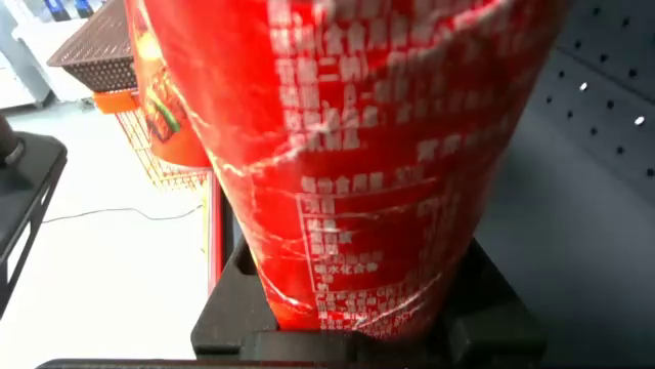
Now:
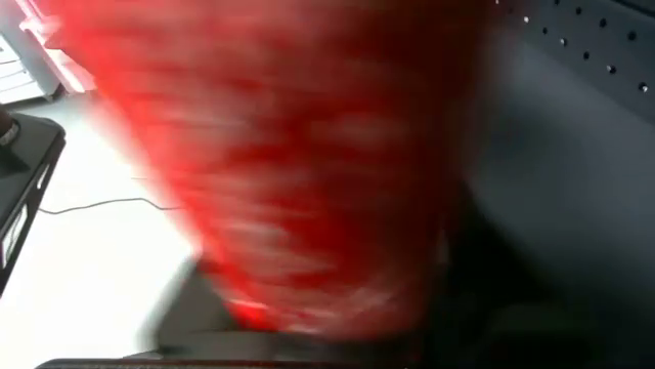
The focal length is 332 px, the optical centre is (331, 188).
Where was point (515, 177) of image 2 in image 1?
[486, 211]
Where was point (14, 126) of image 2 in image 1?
[20, 145]
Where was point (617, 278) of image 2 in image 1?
[567, 303]
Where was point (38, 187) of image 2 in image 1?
[41, 203]
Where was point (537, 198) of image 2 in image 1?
[504, 231]
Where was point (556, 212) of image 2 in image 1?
[520, 244]
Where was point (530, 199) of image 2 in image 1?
[498, 231]
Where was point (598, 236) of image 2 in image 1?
[554, 266]
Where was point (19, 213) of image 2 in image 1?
[24, 230]
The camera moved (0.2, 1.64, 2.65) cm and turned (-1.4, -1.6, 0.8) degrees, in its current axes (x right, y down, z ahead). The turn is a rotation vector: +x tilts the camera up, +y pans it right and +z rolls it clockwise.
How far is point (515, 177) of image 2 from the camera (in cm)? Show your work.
In image 1: (486, 211)
Lens distortion: small
Without the rotation = (486, 211) rotated by (1.4, 1.6, -0.8) degrees = (497, 201)
Shift in y = 201 − 177 = 24 px
Pixels from centre = 201 − 188 = 13 px
Depth = (focal length × move down − pixels from centre × move ahead) / shift = (332 × 1.64 − 13 × 2.65) / 24 = (544.48 − 34.45) / 24 = 510.03 / 24 = 21.3 cm
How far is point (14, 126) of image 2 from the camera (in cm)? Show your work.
In image 1: (20, 145)
Lens distortion: too large to triangulate
Estimated depth ≈ 41.8 cm
